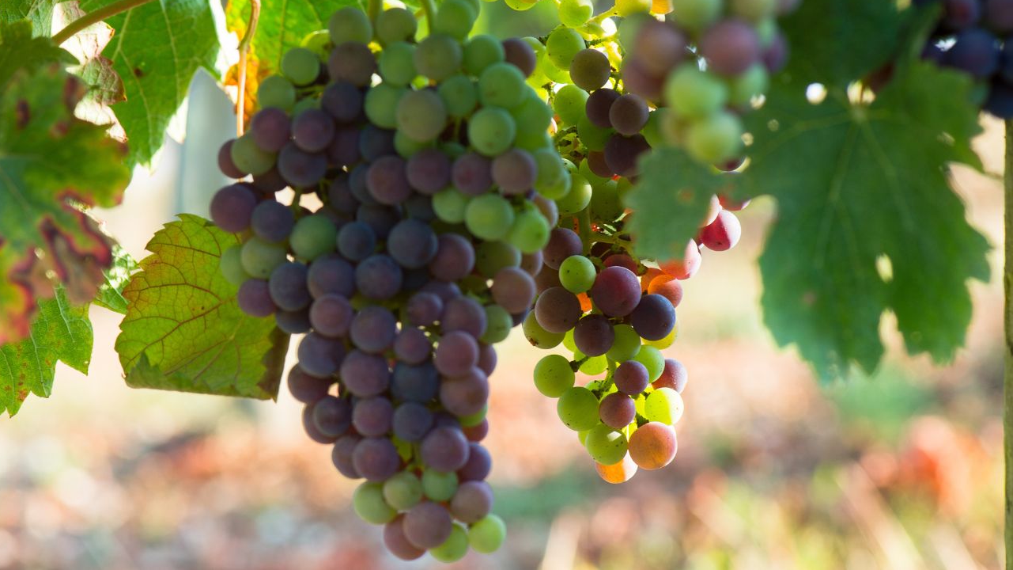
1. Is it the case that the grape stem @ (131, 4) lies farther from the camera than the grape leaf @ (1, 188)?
yes
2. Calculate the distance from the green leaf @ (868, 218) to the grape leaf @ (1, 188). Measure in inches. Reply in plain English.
The distance separating the green leaf @ (868, 218) and the grape leaf @ (1, 188) is roughly 10.1 in.
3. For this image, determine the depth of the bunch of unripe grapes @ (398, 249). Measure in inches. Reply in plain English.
The bunch of unripe grapes @ (398, 249) appears at a camera distance of 20.0 in.
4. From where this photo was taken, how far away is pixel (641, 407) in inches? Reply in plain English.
From the viewpoint of this photo, pixel (641, 407) is 25.6 in away.
